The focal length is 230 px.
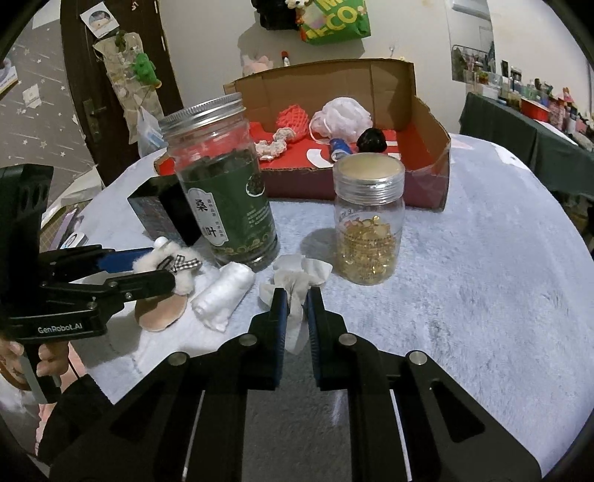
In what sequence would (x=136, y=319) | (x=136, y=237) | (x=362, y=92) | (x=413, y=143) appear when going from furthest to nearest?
(x=362, y=92) → (x=413, y=143) → (x=136, y=237) → (x=136, y=319)

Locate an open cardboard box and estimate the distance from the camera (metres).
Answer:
(427, 122), 0.217 metres

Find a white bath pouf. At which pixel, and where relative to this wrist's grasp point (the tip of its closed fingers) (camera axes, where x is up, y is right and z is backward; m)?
(342, 115), offset (0.223, 0.071, -0.183)

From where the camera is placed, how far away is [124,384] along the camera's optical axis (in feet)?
0.349

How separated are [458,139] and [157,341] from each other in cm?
51.2

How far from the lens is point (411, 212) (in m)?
0.192

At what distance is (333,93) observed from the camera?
0.361m

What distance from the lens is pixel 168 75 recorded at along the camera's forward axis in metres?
1.121

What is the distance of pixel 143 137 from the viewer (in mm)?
1002

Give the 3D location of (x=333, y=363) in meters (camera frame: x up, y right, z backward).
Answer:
(-0.042, 0.013, -0.067)

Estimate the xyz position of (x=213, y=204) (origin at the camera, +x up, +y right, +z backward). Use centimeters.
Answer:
(2.0, -5.0, -13.3)

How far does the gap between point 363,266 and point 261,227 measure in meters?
0.073

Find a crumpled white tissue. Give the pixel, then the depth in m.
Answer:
(297, 282), 0.129 m

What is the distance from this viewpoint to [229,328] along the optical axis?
0.458 ft

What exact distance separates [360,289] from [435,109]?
1.292m

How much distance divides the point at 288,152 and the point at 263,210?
0.683 ft

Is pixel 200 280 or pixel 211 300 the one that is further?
pixel 200 280

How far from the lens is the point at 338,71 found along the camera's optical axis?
1.078 ft

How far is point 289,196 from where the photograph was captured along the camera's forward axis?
0.237 meters

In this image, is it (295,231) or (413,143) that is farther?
(413,143)
